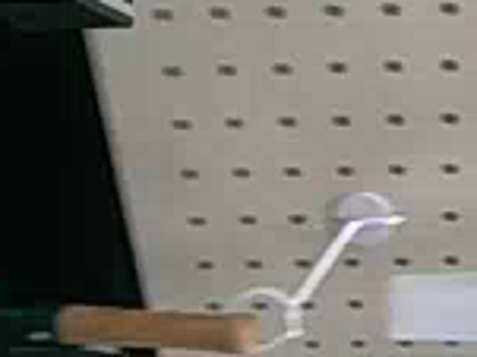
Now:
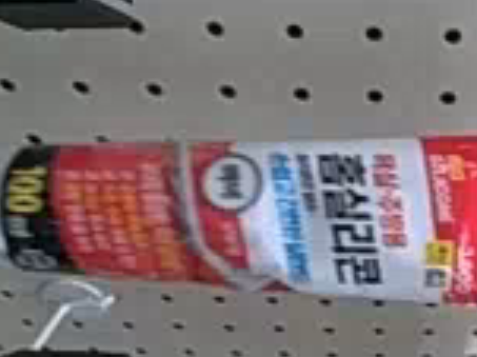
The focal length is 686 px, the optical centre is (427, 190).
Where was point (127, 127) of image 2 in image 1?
hidden
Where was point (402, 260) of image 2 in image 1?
out of view
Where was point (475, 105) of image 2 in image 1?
out of view
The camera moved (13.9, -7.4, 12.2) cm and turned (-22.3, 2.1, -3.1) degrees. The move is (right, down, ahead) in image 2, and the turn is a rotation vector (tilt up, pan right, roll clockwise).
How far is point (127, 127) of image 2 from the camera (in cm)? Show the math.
Match in image 1: hidden, so can't triangulate
Depth: about 28.6 cm
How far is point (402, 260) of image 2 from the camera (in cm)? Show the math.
Match in image 1: out of view, so can't triangulate
Depth: about 18.9 cm
